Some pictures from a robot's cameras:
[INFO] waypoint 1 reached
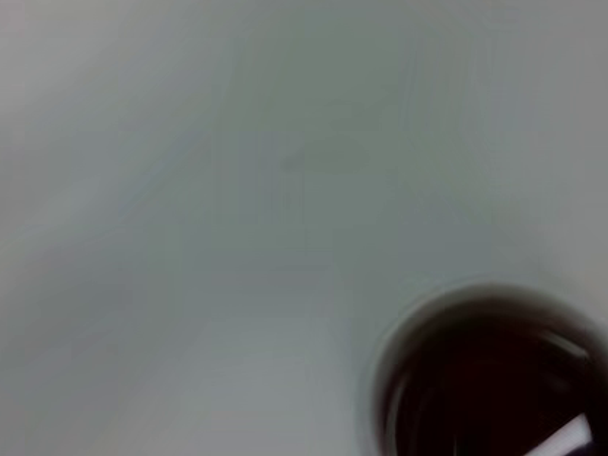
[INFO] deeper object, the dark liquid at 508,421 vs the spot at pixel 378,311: the spot at pixel 378,311
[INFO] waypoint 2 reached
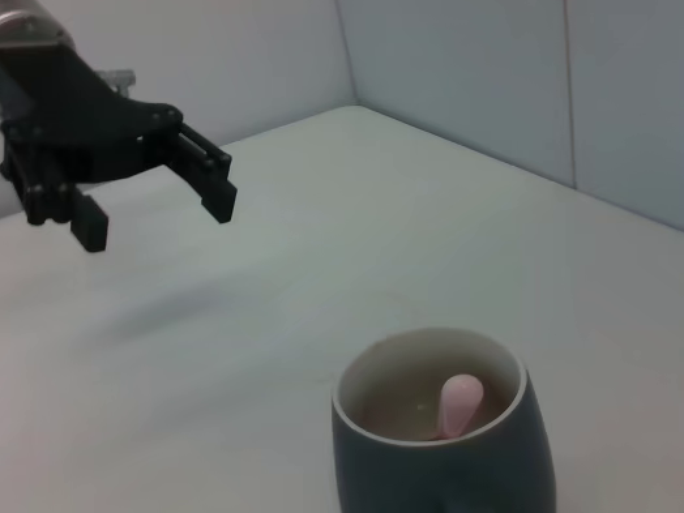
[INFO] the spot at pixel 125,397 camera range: 503mm
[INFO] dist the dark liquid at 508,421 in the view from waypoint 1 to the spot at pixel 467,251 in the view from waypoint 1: 88mm
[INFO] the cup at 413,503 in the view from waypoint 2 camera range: 294mm
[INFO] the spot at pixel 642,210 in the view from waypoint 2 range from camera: 575mm
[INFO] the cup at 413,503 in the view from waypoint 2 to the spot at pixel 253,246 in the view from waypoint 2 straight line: 394mm
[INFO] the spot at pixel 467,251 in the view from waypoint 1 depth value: 346mm
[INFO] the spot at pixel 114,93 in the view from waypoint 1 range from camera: 400mm
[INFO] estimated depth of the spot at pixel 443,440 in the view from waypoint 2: 288mm
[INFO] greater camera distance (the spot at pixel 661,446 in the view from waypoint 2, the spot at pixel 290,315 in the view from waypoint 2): the spot at pixel 290,315 in the view from waypoint 2
